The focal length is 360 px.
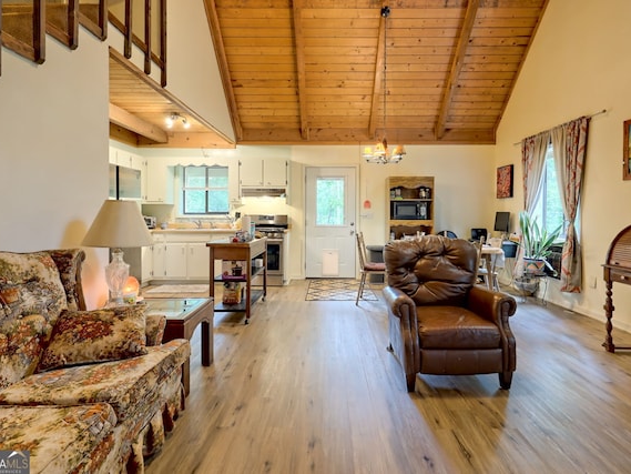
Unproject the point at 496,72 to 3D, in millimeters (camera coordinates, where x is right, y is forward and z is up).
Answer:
(2906, 5811, 2641)

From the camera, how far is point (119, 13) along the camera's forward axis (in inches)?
118

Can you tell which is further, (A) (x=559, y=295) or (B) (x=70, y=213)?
(A) (x=559, y=295)

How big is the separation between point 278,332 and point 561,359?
2556 millimetres

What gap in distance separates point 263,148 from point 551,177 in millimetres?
4757

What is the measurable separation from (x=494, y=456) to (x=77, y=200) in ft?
9.78

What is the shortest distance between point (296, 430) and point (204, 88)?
457 cm

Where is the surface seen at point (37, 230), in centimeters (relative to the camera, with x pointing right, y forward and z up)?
(-168, 217, 4)

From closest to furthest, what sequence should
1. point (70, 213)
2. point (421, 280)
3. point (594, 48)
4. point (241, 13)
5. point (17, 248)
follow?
point (17, 248) → point (70, 213) → point (421, 280) → point (594, 48) → point (241, 13)

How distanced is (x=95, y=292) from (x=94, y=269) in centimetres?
17

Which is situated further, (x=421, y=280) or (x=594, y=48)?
(x=594, y=48)

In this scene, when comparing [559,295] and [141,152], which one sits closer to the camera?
[559,295]

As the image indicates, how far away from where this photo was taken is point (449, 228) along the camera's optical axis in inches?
271

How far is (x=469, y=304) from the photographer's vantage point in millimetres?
2924

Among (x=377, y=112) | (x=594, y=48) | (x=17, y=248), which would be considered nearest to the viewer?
(x=17, y=248)

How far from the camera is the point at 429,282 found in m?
3.03

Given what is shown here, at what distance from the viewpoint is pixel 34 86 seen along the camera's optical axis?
2.13m

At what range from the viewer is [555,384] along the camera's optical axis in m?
2.59

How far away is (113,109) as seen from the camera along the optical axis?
4.69 metres

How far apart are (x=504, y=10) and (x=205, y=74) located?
4268 millimetres

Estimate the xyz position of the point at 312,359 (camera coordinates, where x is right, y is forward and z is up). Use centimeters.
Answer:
(-3, 306, -103)

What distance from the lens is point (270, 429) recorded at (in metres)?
2.05

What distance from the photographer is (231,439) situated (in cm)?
195
